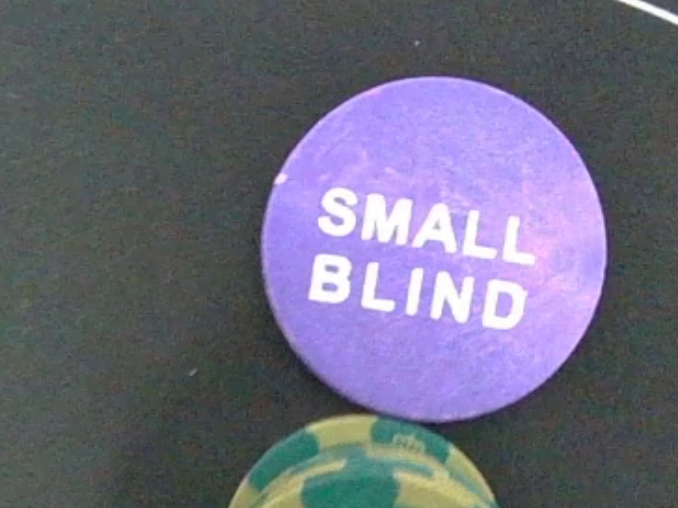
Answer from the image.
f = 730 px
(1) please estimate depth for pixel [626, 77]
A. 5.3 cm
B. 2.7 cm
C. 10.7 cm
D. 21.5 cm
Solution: C.
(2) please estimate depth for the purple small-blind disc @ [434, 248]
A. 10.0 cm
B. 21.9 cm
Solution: A.
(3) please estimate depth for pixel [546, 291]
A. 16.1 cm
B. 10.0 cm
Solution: B.
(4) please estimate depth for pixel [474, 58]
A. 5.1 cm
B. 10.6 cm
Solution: B.
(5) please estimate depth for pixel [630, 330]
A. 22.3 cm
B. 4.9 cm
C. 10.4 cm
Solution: C.
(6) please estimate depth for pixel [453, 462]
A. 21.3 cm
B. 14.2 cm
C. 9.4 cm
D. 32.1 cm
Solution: C.
